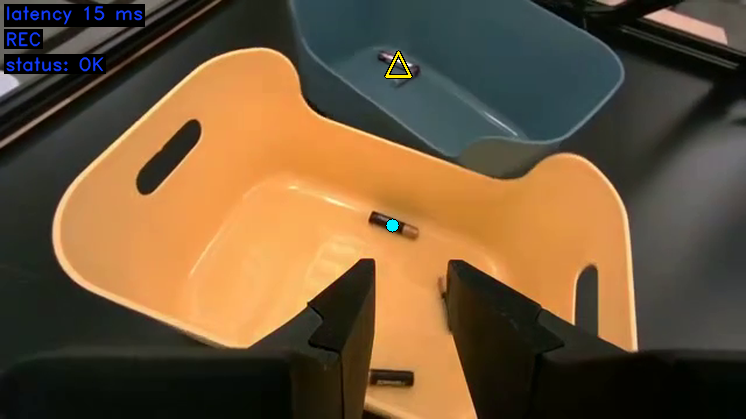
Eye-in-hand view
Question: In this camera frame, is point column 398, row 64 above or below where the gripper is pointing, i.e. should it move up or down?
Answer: up

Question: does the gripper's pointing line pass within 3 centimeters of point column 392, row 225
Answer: no

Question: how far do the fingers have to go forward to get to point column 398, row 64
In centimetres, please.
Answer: approximately 41 centimeters

